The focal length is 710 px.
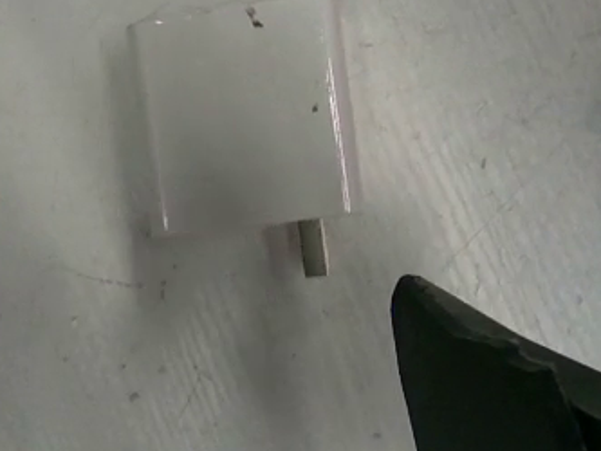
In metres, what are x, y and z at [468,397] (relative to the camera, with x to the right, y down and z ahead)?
(0.025, 0.026, 0.110)

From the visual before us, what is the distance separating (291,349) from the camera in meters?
0.207

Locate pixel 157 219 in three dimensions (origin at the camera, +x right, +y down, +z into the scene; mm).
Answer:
(-37, -2, 179)

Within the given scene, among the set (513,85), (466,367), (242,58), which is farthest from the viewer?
(513,85)

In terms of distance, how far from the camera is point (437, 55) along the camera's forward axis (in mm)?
201

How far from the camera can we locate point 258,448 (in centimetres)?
20.9

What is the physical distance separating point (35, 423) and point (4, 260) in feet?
0.168

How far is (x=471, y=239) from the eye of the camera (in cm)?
20.3

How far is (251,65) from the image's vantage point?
6.89 inches

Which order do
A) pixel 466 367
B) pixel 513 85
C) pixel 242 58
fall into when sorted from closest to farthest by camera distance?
pixel 466 367, pixel 242 58, pixel 513 85

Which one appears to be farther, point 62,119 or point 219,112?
point 62,119

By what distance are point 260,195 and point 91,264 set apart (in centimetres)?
6.4

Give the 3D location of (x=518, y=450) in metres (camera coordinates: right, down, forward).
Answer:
(0.027, 0.028, 0.092)

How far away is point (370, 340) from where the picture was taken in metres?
0.206

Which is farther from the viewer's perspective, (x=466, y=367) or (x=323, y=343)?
(x=323, y=343)

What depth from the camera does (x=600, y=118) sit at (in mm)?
200

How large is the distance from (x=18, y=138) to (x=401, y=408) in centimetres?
13.8

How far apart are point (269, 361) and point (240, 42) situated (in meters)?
0.091

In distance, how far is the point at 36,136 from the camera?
8.10 inches

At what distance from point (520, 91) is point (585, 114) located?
1.8 centimetres

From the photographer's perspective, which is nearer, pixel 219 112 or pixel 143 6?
pixel 219 112

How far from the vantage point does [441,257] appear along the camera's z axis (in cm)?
20.4

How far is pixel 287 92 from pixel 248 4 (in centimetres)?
2.4
